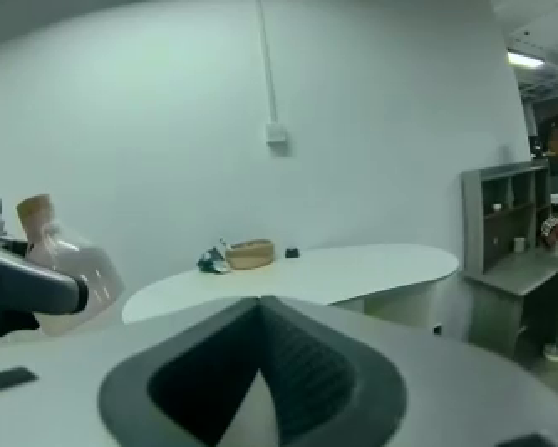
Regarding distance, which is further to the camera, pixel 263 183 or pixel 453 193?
pixel 453 193

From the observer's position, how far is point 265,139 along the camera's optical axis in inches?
46.21

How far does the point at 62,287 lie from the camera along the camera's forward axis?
0.127m

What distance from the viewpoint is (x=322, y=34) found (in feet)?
3.726

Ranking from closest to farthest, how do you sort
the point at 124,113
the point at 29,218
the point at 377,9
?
the point at 29,218 → the point at 124,113 → the point at 377,9

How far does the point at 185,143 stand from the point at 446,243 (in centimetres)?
159.9

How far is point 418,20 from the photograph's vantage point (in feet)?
3.983

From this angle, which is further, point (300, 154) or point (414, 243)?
point (414, 243)

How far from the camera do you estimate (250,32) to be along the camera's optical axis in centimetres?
107.3

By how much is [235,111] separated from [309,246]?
769mm

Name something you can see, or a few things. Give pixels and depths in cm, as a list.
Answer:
- bottle [61, 250]: 14.8 cm

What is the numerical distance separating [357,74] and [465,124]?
31.83 inches

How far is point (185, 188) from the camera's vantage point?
1.146 metres

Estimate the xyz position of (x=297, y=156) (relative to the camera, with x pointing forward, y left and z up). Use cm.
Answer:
(121.2, -9.4, 32.6)

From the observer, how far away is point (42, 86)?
3.022 feet

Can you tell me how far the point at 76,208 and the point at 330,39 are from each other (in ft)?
5.401

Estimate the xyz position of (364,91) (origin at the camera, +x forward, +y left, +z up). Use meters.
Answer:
(1.221, -0.480, 0.697)

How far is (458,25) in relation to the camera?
1268 mm
